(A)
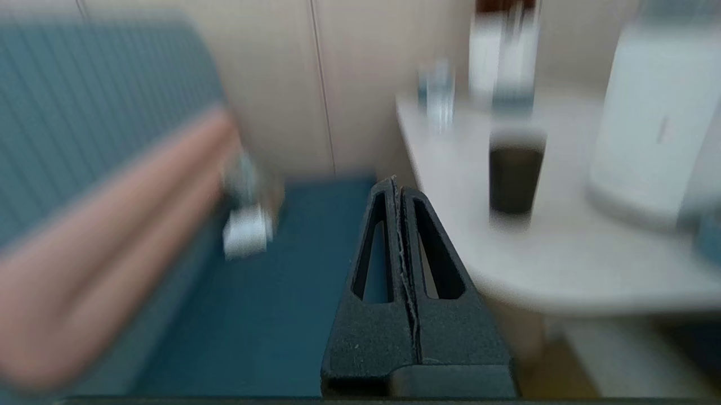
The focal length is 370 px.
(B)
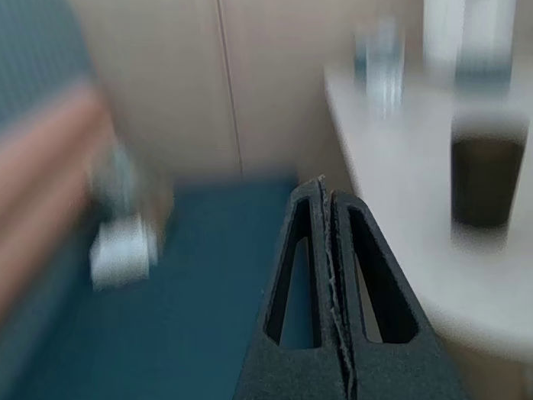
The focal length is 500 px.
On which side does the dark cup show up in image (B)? Right.
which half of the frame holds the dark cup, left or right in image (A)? Right.
